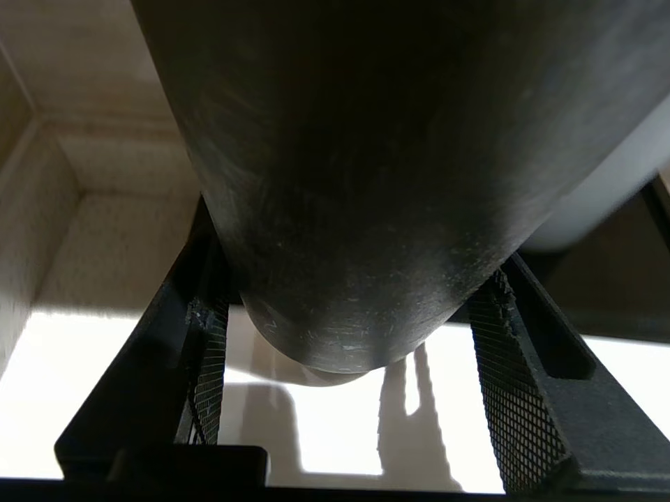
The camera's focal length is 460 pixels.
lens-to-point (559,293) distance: 18 cm
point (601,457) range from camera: 7 cm
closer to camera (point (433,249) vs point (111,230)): Point (433,249)
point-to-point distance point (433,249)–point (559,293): 13 cm
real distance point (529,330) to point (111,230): 23 cm
